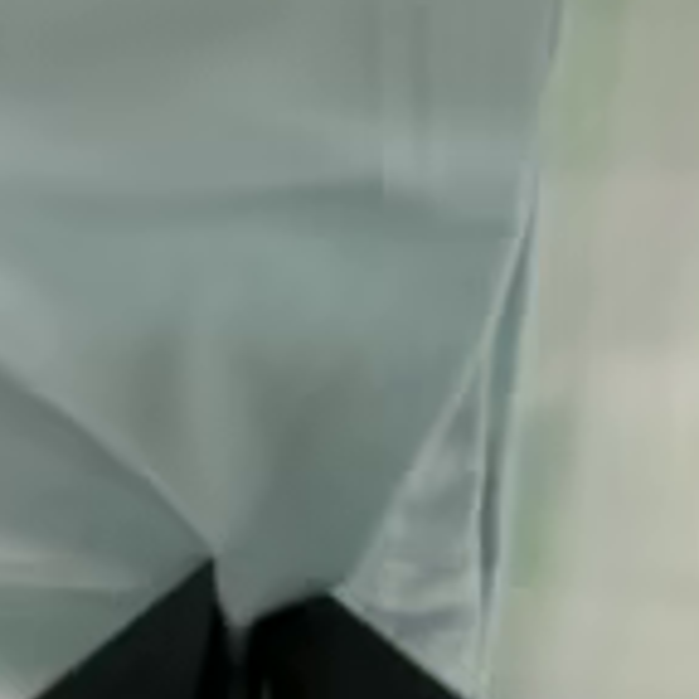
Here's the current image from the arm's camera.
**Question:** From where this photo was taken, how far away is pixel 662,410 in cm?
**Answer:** I'd estimate 19.7 centimetres.

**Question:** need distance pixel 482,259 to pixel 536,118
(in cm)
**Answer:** My estimate is 2.4 centimetres.

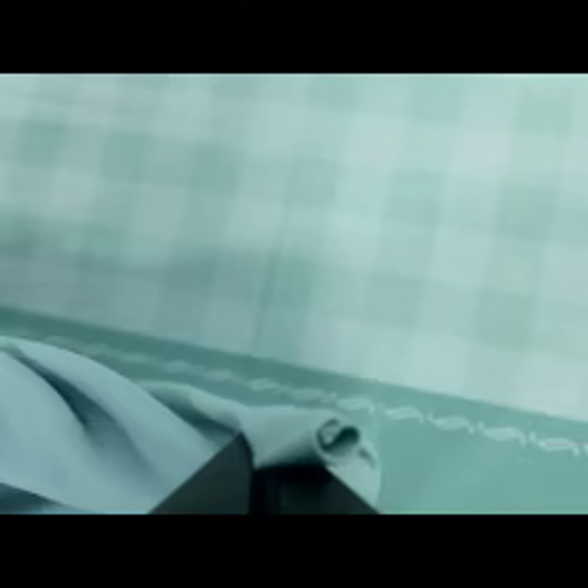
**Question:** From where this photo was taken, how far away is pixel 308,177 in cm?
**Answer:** I'd estimate 48.5 centimetres.

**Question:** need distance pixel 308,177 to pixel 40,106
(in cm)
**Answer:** My estimate is 24.4 centimetres.

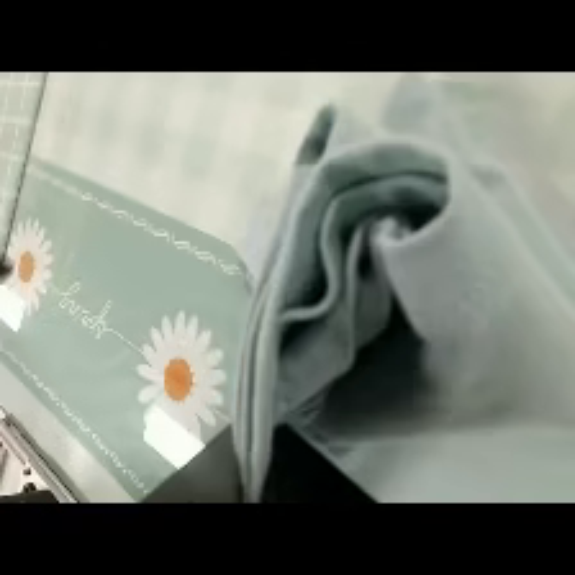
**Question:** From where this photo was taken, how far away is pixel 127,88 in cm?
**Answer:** I'd estimate 62.0 centimetres.

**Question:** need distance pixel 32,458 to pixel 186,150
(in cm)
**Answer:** My estimate is 41.0 centimetres.

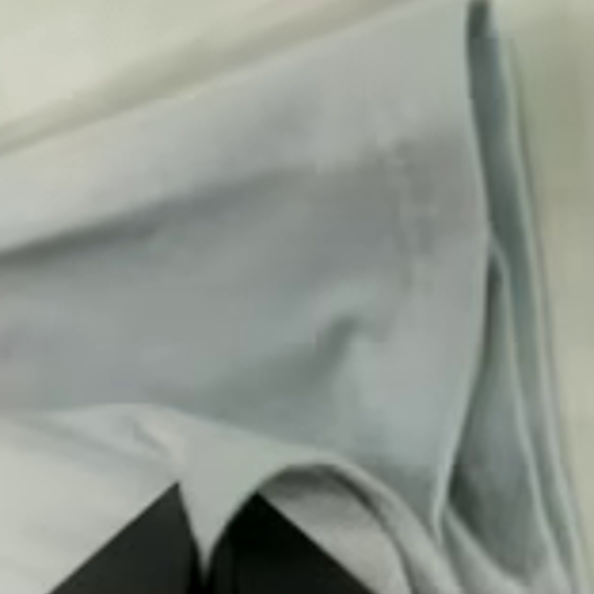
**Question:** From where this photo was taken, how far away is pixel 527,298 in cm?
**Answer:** I'd estimate 19.0 centimetres.

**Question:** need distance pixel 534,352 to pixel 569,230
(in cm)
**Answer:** My estimate is 2.7 centimetres.

